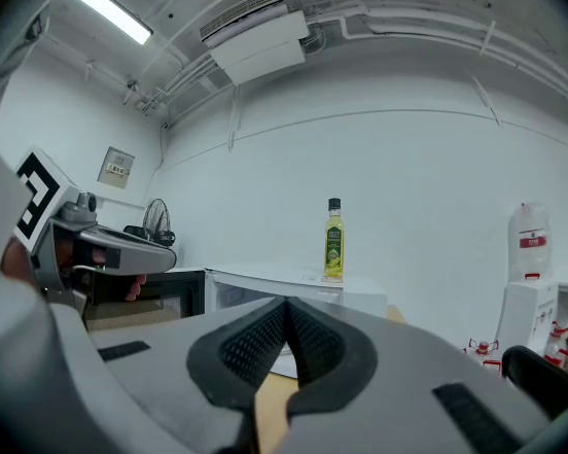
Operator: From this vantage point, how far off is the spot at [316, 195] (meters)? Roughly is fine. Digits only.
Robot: 1.03
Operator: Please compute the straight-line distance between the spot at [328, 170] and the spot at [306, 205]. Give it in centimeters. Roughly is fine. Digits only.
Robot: 30
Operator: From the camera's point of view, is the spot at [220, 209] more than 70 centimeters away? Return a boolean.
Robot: true
